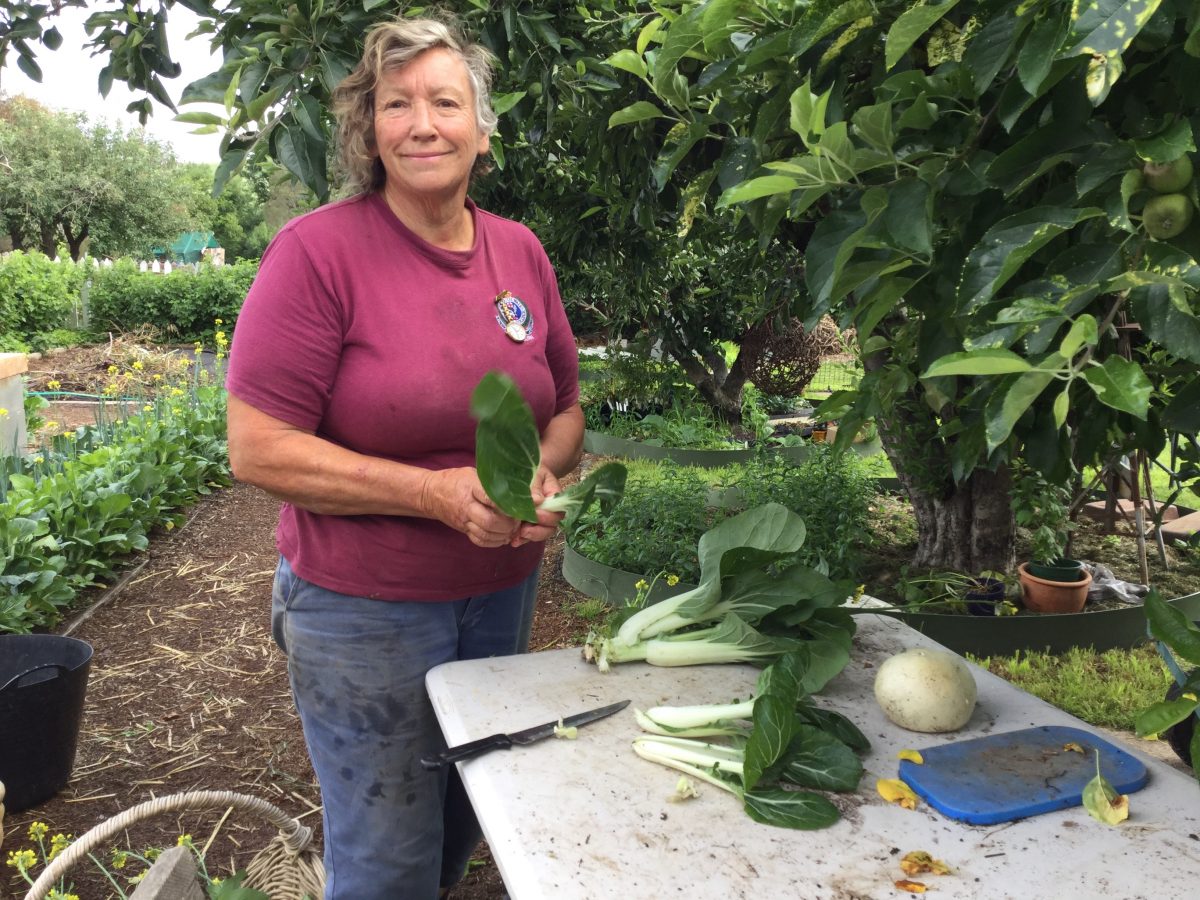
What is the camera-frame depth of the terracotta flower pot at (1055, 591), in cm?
454.7
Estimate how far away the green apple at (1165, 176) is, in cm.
102.0
